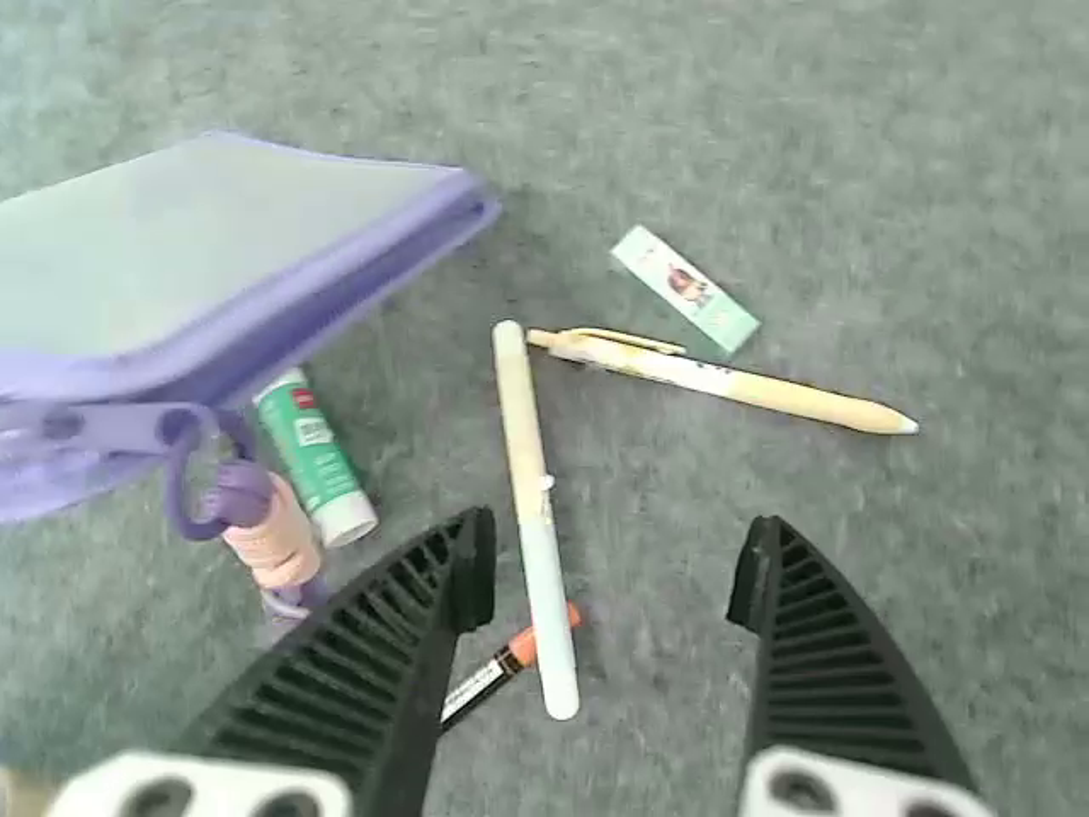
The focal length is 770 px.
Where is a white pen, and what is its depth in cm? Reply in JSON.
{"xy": [621, 353], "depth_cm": 28.3}
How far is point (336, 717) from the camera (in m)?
0.086
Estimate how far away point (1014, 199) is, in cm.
29.6
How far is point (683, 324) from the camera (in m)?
0.291
